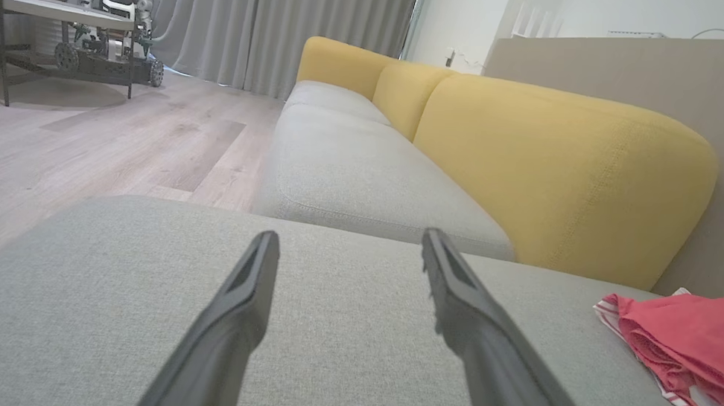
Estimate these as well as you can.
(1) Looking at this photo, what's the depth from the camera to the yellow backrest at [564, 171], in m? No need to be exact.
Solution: 0.78 m
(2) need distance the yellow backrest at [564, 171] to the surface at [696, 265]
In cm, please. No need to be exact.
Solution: 33 cm
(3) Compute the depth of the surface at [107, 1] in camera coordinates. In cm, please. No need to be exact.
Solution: 221 cm
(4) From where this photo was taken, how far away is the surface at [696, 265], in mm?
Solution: 758 mm
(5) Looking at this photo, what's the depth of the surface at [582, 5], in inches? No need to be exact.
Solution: 68 in
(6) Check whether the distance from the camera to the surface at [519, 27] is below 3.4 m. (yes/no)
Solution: yes
